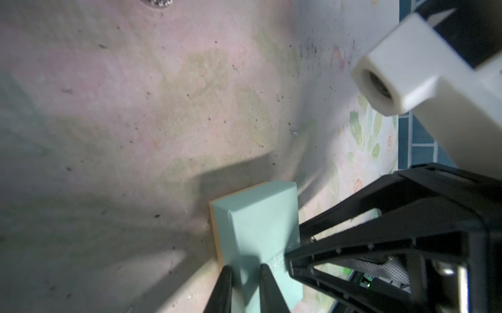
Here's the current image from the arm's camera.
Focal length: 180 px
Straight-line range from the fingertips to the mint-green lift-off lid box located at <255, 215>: 1 in.
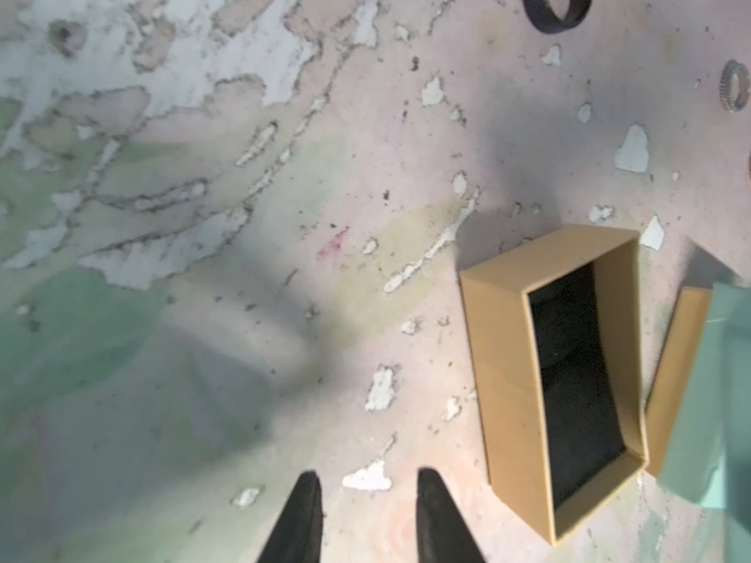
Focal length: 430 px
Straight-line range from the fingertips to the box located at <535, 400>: 2 in.
